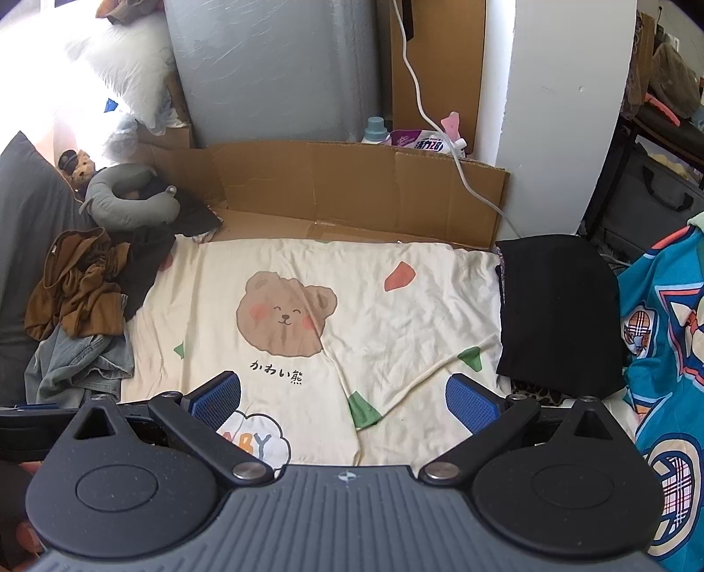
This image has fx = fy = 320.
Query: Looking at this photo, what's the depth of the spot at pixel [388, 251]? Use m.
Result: 0.740 m
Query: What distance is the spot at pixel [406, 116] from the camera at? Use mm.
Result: 850 mm
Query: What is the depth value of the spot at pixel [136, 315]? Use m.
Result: 0.658 m
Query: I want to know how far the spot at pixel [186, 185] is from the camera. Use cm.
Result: 88.5 cm
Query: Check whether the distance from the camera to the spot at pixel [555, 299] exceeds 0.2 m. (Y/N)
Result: Y
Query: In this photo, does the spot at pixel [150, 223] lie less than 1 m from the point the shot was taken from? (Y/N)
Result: Y
